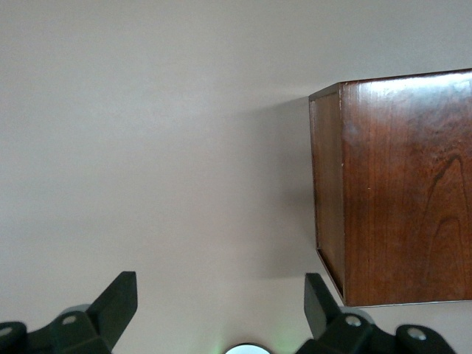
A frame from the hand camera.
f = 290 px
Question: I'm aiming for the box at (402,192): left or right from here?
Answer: right

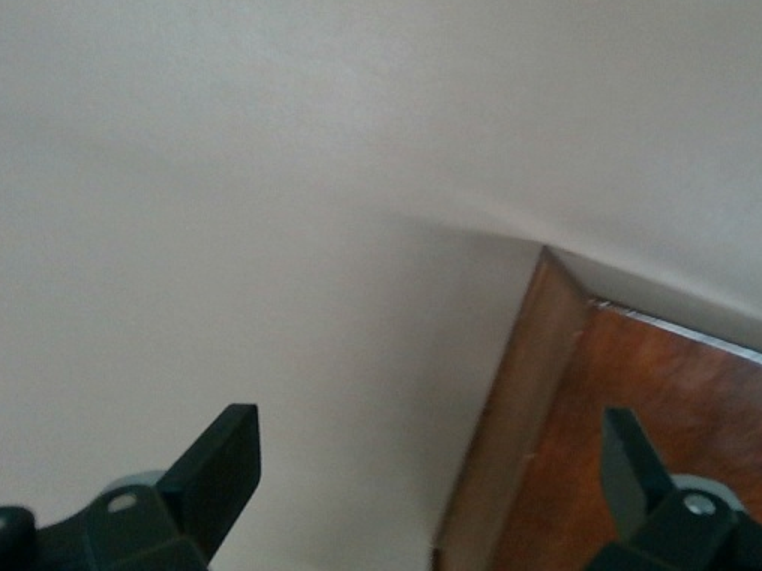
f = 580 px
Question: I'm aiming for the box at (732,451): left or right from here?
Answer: right

